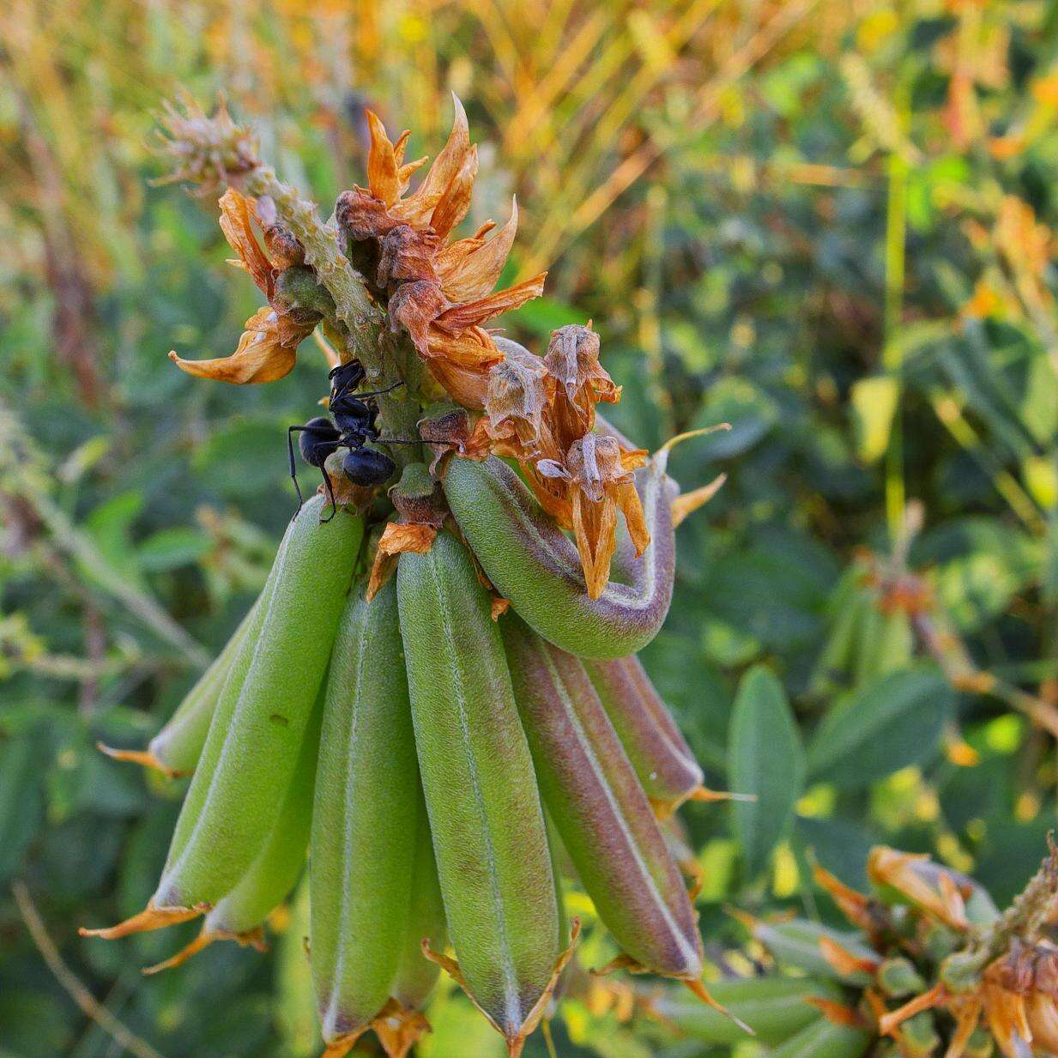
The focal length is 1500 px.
In camera coordinates, the curved seed pod at column 204, row 770 has a depth of 4.8 in.
The distance from the camera to the point at column 302, row 317 is 4.5 in.
The purple-tinged seed pod at column 602, row 808 lies at roughly 4.7 in from the camera.
The Euclidean distance from the curved seed pod at column 204, row 770 to the purple-tinged seed pod at column 602, row 808 measures 1.3 in.
The camera's distance to the green seed pod at column 477, row 790 comes out to 4.5 in.
The depth of the point at column 234, row 831 is 4.7 in.
The picture puts the point at column 448, row 788 at a depth of 4.5 in.
The point at column 253, row 746 appears at a camera distance of 4.6 in.
